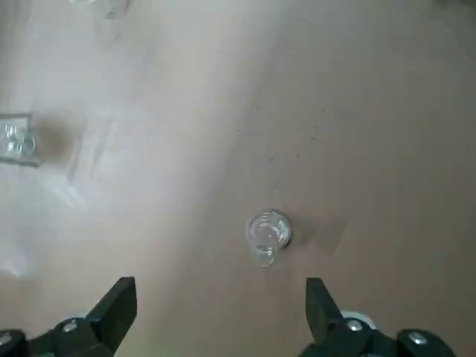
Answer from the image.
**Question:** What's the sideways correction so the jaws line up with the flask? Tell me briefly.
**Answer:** For the flask: 0.065 meters to the right.

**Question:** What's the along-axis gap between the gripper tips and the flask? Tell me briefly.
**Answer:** 0.412 meters in the pointing direction.

